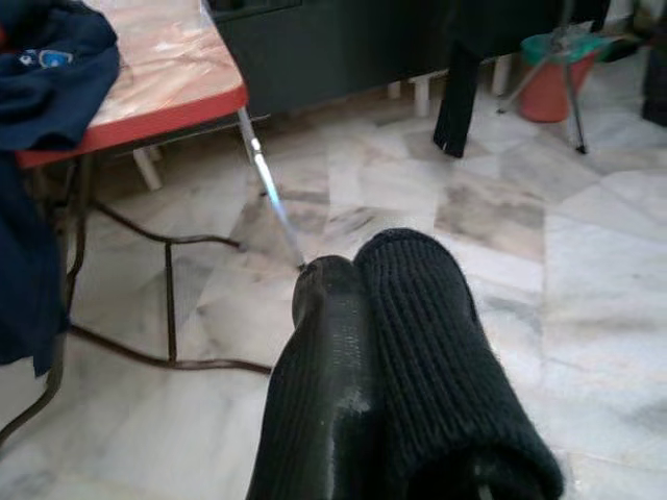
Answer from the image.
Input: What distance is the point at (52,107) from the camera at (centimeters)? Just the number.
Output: 33.4
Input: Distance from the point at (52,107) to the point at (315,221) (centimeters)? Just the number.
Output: 98.9
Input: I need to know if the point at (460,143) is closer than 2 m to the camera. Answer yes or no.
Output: Yes
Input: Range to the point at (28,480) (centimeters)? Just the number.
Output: 82.2
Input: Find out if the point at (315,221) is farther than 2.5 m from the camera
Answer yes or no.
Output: No
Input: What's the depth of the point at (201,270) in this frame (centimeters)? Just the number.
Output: 120.4
